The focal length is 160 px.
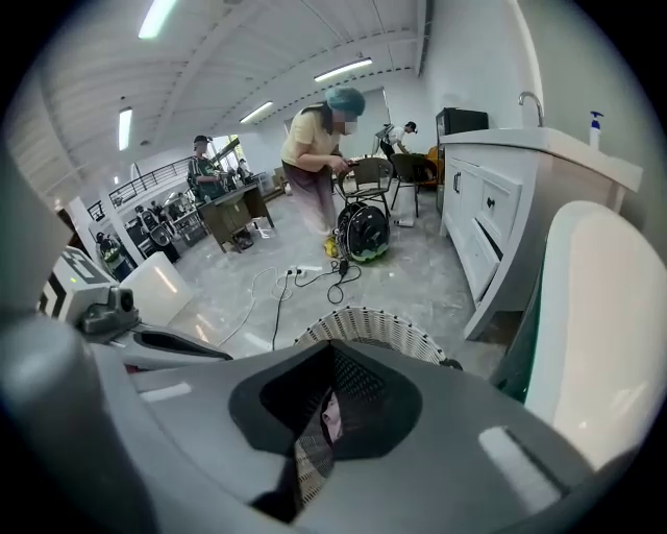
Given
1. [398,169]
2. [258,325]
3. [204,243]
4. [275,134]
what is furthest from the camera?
[275,134]

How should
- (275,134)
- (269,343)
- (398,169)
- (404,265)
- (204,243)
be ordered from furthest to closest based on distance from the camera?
1. (275,134)
2. (204,243)
3. (398,169)
4. (404,265)
5. (269,343)

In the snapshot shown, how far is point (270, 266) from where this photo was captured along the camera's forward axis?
1.379 metres

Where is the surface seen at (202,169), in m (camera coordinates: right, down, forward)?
(-1.731, -1.277, 1.550)

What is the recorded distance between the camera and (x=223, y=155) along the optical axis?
171.93 inches

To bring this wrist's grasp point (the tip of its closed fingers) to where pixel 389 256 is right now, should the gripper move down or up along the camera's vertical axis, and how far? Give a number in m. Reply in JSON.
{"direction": "up", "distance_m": 0.111}

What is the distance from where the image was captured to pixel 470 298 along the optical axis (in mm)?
635

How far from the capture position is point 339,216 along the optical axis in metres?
1.079

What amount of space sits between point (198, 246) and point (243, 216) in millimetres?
1966

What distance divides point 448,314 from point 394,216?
121.3 cm

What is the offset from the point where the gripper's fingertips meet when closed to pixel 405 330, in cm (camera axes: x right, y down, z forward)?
(16.7, 8.8, 19.6)

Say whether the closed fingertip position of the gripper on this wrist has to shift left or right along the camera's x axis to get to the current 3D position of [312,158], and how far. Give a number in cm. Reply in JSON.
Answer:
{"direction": "left", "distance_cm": 10.6}

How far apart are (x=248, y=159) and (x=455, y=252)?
6703 millimetres

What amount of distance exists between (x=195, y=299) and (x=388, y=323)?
5.715ft

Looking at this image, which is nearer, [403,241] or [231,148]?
[403,241]

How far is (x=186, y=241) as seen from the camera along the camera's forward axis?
10.395 feet

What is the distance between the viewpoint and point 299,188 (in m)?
1.044

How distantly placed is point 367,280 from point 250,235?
2.148 meters

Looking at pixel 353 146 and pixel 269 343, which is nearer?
pixel 269 343

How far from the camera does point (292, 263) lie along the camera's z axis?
4.350ft

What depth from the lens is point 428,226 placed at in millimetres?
1253

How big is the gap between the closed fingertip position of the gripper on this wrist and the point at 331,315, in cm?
28.5

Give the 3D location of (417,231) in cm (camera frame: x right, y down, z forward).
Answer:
(74.5, -28.8, 123.8)

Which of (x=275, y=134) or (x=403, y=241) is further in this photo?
(x=275, y=134)

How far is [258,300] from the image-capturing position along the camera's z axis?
1.034 meters

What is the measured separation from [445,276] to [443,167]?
119.1cm

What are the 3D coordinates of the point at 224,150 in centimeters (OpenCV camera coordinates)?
(-386.3, -411.5, 424.8)
